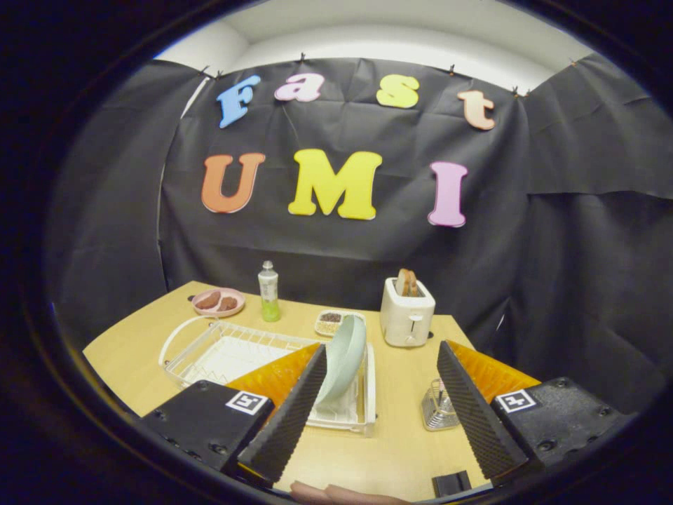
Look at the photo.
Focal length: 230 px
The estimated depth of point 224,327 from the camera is 0.540 m.
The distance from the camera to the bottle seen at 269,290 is 0.678 m.
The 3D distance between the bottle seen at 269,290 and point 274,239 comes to 0.304 m.
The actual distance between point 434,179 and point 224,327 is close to 0.955 m.
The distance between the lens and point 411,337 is 0.559 m.
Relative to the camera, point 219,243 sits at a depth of 0.921 m.
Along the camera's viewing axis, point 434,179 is 0.814 m out.
